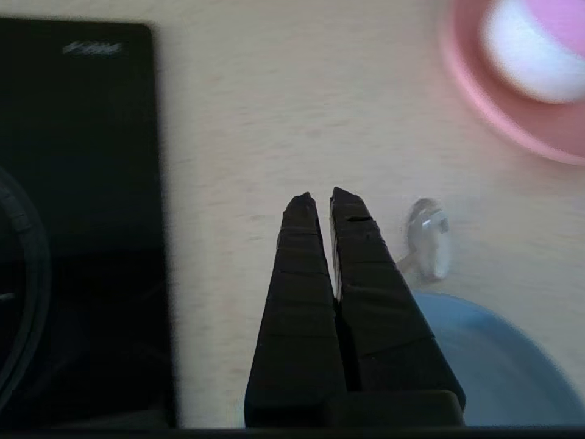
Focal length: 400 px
In this image, the depth of the light-blue plate @ x=498, y=366 is roughly 23.2 centimetres.
Pixel x=350, y=95 lies at roughly 29.0 centimetres from the camera.
Taking depth into account, pixel x=423, y=262 and the light-blue plate @ x=498, y=366 are 7.3 centimetres apart.
As far as I can tell, the table @ x=284, y=116 is 27.4 centimetres from the camera.
From the lens, pixel x=423, y=262 is about 25.3 centimetres away.
Along the camera's viewing axis, pixel x=438, y=189 is 27.6 centimetres out.
In this image, the depth of pixel x=315, y=146 is roughly 27.0 centimetres.
The camera sees pixel x=231, y=83 at a depth of 27.6 centimetres.
